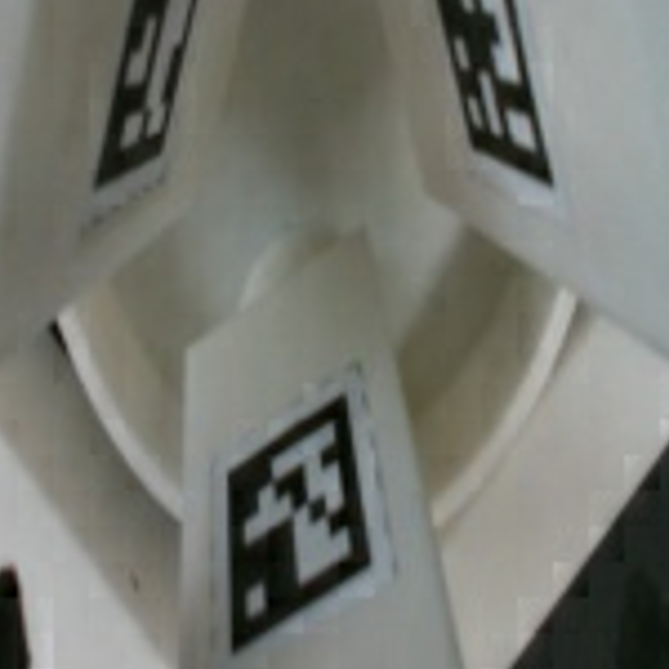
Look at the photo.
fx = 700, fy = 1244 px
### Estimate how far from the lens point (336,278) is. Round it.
12 centimeters or so.

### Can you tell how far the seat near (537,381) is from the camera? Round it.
I'd estimate 13 centimeters.

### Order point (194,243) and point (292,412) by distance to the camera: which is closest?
Point (292,412), I think.

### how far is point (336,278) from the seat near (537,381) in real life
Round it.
Roughly 4 centimeters in a straight line.

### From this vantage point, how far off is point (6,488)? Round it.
About 13 centimeters.

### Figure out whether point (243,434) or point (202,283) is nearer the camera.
Should be point (243,434).

